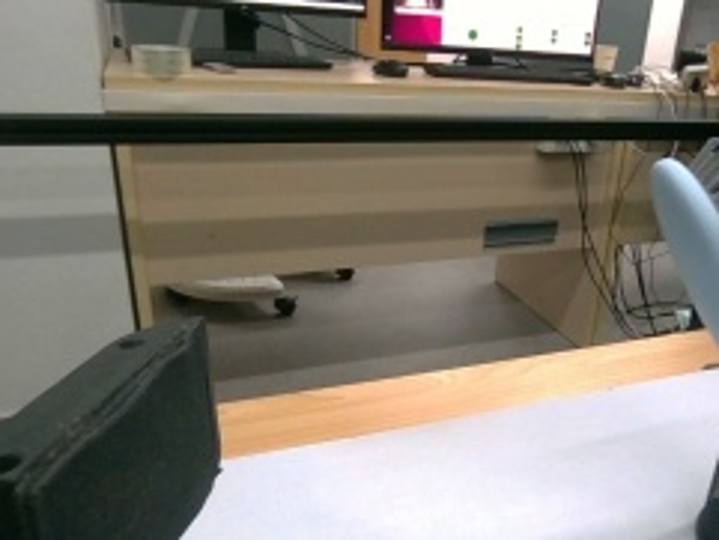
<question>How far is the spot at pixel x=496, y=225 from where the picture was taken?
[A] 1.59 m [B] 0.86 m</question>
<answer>A</answer>
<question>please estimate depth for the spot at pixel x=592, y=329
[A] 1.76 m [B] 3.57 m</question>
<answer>A</answer>
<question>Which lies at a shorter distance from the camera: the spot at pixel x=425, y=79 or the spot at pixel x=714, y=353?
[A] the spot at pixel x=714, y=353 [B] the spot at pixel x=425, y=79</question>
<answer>A</answer>
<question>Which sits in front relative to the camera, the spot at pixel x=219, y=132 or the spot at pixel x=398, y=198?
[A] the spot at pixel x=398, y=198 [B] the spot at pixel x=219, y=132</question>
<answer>B</answer>
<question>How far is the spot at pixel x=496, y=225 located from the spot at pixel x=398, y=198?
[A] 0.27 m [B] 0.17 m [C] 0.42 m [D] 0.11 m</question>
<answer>A</answer>
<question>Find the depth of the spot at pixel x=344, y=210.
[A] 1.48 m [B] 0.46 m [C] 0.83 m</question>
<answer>A</answer>
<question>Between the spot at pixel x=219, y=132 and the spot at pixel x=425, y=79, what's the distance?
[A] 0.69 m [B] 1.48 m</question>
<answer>A</answer>
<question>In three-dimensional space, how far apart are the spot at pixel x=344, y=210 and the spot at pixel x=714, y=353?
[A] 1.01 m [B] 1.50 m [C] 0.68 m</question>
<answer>A</answer>
